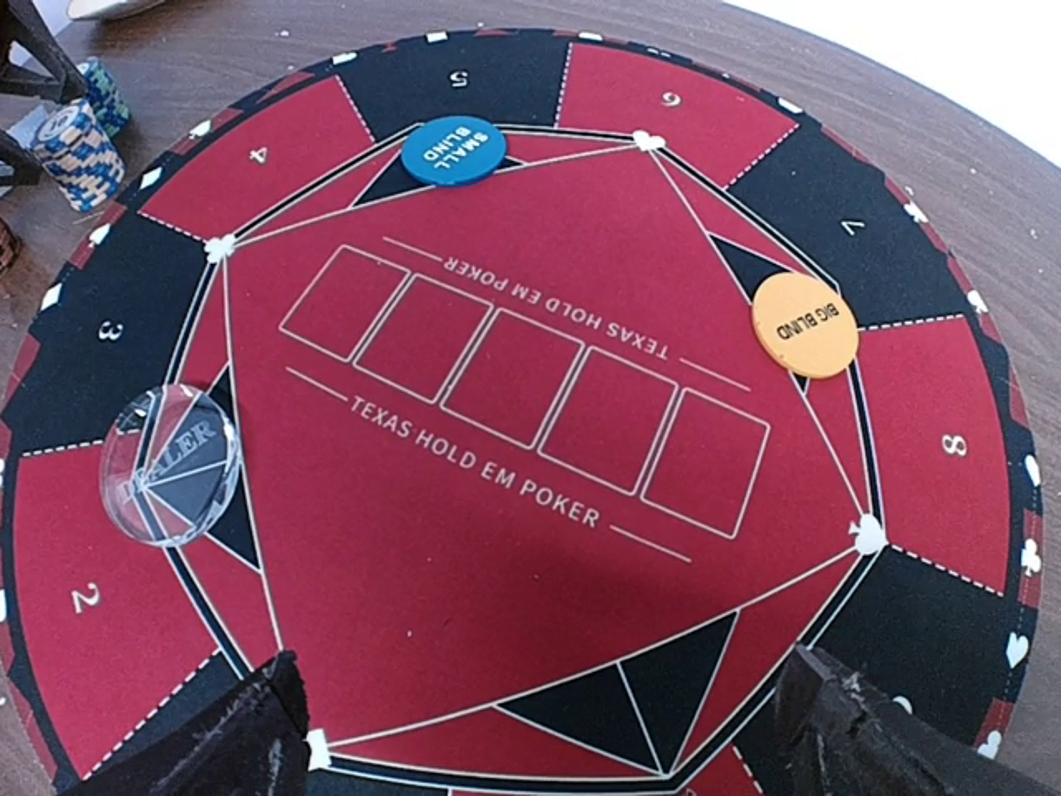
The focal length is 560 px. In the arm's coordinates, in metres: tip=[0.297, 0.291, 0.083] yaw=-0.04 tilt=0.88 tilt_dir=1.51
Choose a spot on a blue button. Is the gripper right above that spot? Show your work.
Blue button: pixel (455, 150)
Going straight down, the gripper lands at: (541, 679)
Gap right in the picture ≈ -0.037 m
Gap up in the picture ≈ 0.216 m
Picture right, in the arm's axes = (cos(yaw), sin(yaw)) = (cos(-0.04), sin(-0.04)) = (0.999, -0.040)
Picture up, in the arm's axes = (-sin(yaw), cos(yaw)) = (0.040, 0.999)
Move = gap right * picture right + gap up * picture up = -0.037 * (0.999, -0.040) + 0.216 * (0.040, 0.999) = (-0.028, 0.217) m
New position = tip + move = (0.297, 0.291) + (-0.028, 0.217) = (0.269, 0.508) m
Distance to move = sqrt((-0.028)^2 + 0.217^2) = 0.219 m
Lined up (within 0.02 m)? 0.219 >= 0.02, so no
